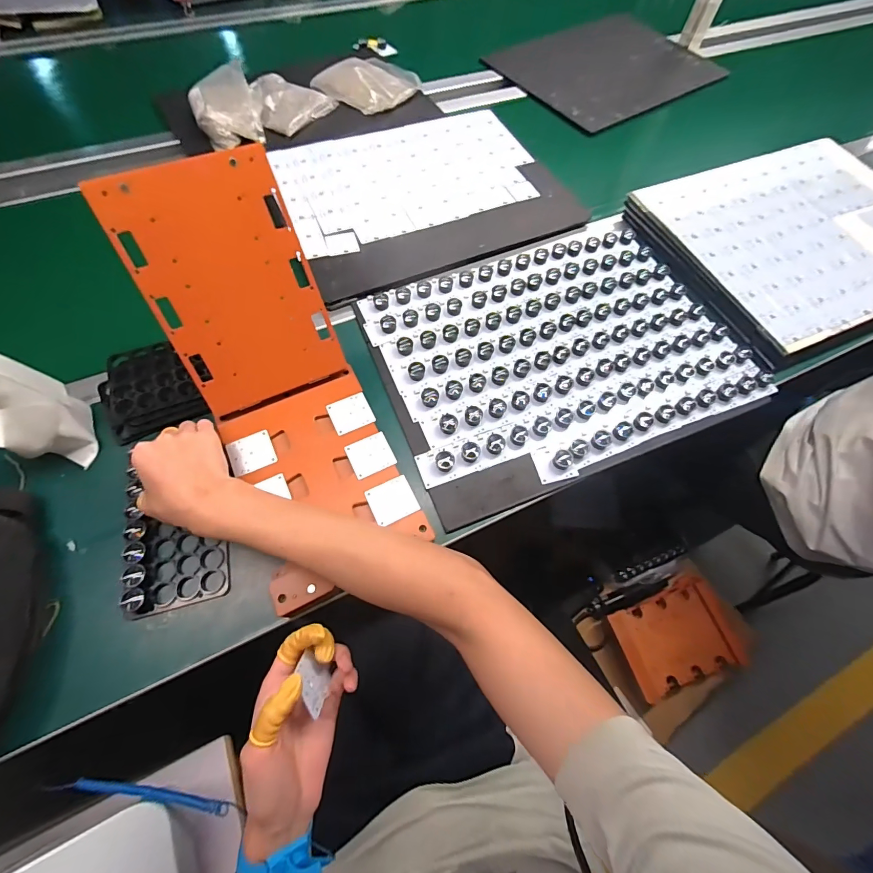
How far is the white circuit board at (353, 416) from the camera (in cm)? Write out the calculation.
Edge pixels: (331, 421), (370, 406)
Real size ≈ 5.1 cm
Size in pixels = √((370 − 331)² + (421 − 406)²) = 42 px
Focal length ≈ 400 px
Distance = focal length × real size / size in pixels = 400 × 5.1 / 42 = 48.6 cm
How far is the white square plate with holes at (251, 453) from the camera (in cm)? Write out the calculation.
Edge pixels: (229, 461), (273, 445)
Real size ≈ 5.3 cm
Size in pixels = √((273 − 229)² + (461 − 445)²) = 47 px
Distance = focal length × real size / size in pixels = 400 × 5.3 / 47 = 45.1 cm
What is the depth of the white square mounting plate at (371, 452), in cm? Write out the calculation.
Edge pixels: (350, 465), (390, 447)
Real size ≈ 5.0 cm
Size in pixels = √((390 − 350)² + (465 − 447)²) = 44 px
Distance = focal length × real size / size in pixels = 400 × 5.0 / 44 = 45.5 cm
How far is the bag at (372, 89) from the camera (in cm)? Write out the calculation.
Edge pixels: (310, 81), (421, 88)
Real size ≈ 22.8 cm
Size in pixels = √((421 − 310)² + (88 − 81)²) = 111 px
Distance = focal length × real size / size in pixels = 400 × 22.8 / 111 = 82.2 cm
